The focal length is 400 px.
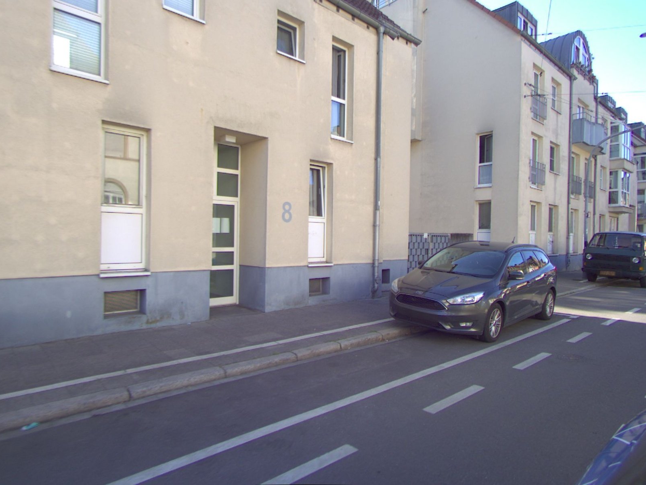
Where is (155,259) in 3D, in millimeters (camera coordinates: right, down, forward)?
(-2669, 258, 6260)

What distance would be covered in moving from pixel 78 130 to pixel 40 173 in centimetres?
76

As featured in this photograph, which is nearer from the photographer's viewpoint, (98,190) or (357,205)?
(98,190)

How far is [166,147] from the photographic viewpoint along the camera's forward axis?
6.32 m

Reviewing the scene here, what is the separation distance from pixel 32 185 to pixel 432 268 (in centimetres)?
630

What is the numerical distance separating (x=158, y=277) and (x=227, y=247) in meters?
2.12

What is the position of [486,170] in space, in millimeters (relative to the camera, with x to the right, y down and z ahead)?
(6802, -2878, 17053)

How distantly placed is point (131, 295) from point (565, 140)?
19847 mm

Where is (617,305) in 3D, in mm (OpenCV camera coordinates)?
(7005, 1444, 9940)

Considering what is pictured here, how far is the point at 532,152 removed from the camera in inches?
646

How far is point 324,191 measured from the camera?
911 cm

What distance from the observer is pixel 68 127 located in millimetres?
5365

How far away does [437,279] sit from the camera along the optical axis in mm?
6501

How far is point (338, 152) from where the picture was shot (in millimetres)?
8989

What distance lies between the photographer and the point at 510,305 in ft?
22.0

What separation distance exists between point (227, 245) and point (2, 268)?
12.9ft

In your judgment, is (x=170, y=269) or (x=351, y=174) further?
(x=351, y=174)

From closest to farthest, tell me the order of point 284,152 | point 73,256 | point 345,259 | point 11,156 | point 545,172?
point 11,156, point 73,256, point 284,152, point 345,259, point 545,172

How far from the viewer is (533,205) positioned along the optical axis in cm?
1721

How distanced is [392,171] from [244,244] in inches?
199

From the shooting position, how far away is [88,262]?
5602mm

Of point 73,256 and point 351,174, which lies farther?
point 351,174

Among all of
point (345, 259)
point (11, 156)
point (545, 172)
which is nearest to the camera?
point (11, 156)
